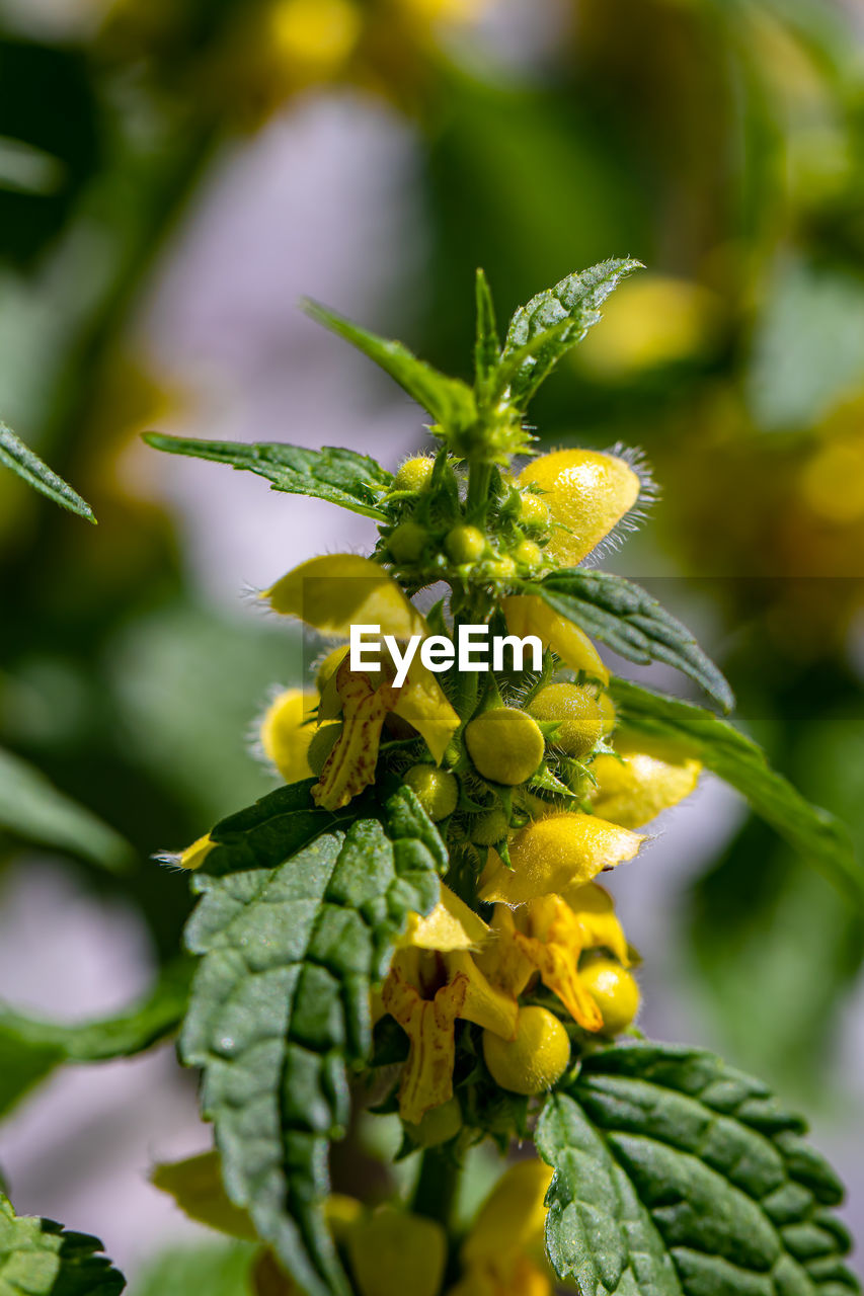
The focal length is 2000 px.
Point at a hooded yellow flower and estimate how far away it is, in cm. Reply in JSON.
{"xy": [440, 1000], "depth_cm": 16.4}
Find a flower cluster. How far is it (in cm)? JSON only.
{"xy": [485, 772], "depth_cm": 16.3}
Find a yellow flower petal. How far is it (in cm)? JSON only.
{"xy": [423, 1038], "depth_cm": 16.3}
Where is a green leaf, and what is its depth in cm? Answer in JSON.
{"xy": [295, 468], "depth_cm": 16.0}
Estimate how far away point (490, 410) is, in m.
0.157
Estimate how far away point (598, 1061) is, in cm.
18.0
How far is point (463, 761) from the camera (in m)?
0.164
